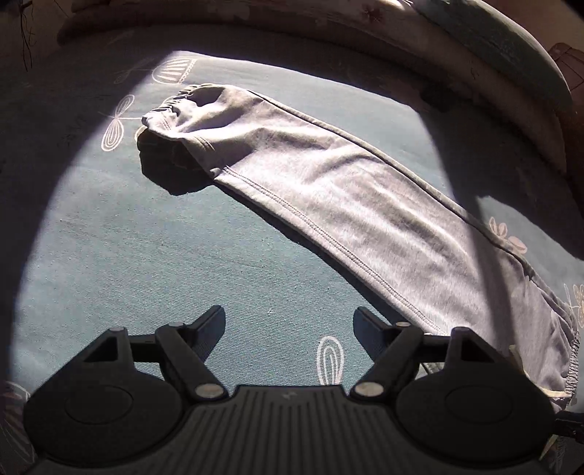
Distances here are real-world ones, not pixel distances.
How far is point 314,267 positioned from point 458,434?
0.23m

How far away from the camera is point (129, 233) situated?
0.25m

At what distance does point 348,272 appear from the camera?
27.0cm

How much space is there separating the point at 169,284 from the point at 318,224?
160mm

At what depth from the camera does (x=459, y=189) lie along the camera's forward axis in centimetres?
37.8

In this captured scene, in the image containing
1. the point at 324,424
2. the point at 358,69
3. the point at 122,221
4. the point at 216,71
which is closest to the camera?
the point at 324,424

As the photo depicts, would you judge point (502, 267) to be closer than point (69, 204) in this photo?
No

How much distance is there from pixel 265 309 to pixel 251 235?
2.96 inches

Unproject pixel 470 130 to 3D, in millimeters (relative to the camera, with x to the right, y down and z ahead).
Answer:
(443, -283, 507)

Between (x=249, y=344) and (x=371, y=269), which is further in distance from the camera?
(x=371, y=269)

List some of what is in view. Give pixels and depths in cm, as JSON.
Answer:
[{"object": "blue floral bedsheet", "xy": [145, 255], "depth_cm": 24.0}]

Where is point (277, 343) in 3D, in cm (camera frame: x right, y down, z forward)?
(-0.9, 8.4, 22.6)

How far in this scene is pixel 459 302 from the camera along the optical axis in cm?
27.8

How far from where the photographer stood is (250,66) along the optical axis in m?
0.43

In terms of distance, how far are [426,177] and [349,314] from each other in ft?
0.84

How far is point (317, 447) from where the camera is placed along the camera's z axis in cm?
4.2

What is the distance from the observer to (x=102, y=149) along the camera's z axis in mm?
290

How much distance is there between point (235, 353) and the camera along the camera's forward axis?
0.709 feet
